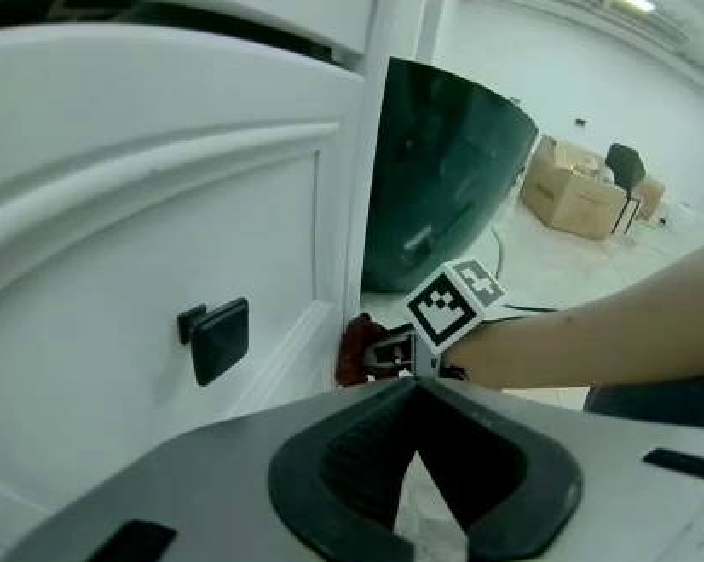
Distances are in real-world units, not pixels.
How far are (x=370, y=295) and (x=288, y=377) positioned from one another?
73.3 cm

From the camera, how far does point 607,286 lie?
98.0cm

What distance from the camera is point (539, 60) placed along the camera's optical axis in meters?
2.201

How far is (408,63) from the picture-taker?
0.273 metres

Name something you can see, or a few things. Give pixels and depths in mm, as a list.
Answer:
- dark green rounded tub (445,191): 469 mm

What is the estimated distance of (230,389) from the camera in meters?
0.140

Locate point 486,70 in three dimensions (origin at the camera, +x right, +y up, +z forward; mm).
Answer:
(1768, 2996, 2598)

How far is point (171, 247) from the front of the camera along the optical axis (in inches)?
3.34

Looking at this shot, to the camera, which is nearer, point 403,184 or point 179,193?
point 179,193

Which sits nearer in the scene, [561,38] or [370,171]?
[370,171]

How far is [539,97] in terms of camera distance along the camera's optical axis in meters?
2.506

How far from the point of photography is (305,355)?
0.218 meters

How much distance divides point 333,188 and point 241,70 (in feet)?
0.357

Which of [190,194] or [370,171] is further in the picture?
[370,171]

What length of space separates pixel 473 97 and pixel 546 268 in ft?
3.943

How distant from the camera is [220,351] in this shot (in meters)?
0.098

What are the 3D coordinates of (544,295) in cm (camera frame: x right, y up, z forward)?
(84.4, -8.2, 94.1)

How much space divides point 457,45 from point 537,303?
3849 millimetres
